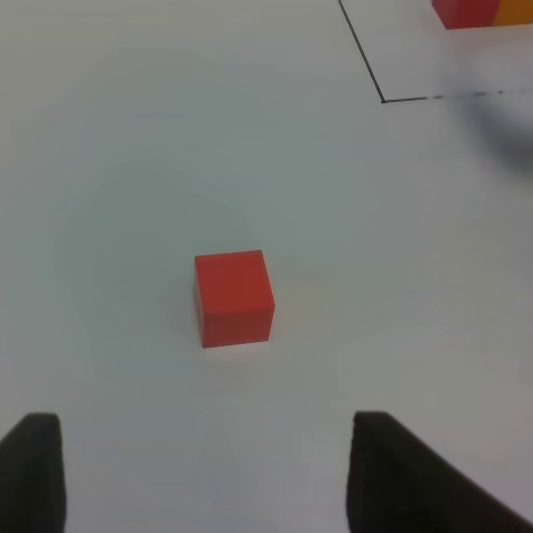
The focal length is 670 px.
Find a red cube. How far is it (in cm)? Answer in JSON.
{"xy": [232, 298], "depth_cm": 35.2}
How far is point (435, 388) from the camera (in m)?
0.364
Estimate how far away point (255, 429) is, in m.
0.348
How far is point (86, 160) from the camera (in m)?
0.480
